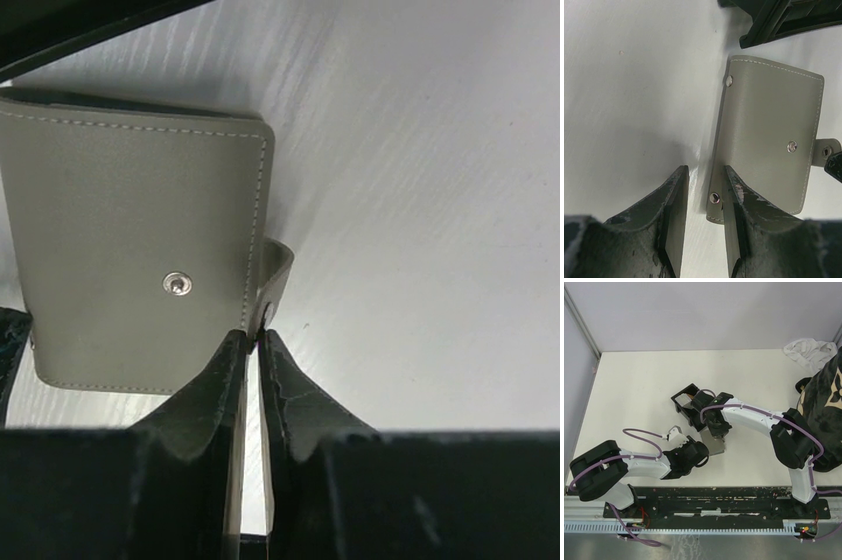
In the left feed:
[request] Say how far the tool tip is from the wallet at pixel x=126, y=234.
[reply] About 47 mm
